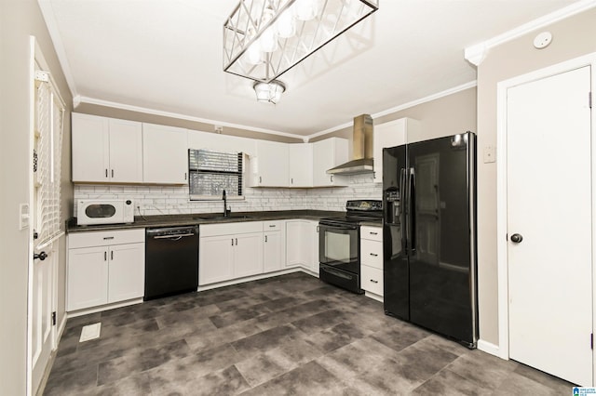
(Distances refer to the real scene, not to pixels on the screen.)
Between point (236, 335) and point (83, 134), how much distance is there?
2818mm

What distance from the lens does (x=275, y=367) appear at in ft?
6.70

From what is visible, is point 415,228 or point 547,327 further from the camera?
point 415,228

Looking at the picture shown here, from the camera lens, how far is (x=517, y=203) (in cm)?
209

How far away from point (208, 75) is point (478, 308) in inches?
128

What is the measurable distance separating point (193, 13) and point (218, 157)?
264 cm

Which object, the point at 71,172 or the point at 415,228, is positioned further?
the point at 71,172

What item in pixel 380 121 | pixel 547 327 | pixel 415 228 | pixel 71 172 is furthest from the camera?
pixel 380 121

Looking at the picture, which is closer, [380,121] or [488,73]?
[488,73]

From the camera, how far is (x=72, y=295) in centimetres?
285

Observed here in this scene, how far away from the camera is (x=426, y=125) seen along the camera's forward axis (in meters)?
3.41

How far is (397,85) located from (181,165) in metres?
2.92

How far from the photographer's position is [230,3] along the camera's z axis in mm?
1769

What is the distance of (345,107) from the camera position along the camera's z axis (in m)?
3.77

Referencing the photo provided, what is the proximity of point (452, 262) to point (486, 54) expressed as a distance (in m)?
1.73

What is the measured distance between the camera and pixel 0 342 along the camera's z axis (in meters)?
1.09

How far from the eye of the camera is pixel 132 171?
3.50 m

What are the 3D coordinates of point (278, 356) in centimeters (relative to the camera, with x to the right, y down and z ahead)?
(-15, 124, 218)

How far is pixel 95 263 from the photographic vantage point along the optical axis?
2.98 meters

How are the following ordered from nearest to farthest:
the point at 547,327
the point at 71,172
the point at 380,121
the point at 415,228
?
1. the point at 547,327
2. the point at 415,228
3. the point at 71,172
4. the point at 380,121

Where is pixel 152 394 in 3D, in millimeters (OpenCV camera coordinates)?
(-916, 1238, 1755)

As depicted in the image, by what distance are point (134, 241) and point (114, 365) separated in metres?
1.45

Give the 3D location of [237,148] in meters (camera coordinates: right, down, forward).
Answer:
(-0.95, -0.79, 4.41)
